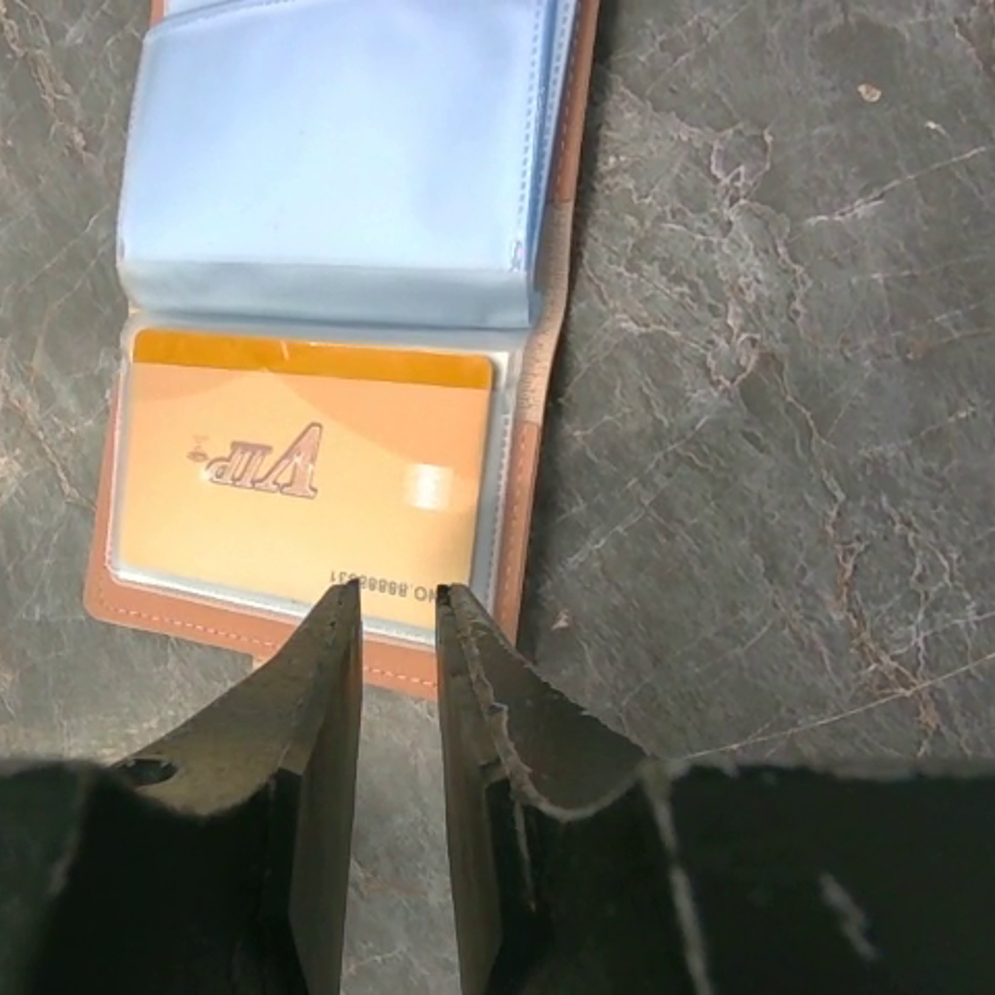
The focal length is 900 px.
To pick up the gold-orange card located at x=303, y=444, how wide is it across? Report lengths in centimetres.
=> 5.6 centimetres
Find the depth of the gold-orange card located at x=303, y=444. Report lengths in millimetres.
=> 186 millimetres or so.
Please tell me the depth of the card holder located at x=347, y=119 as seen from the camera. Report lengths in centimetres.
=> That's 17.3 centimetres.
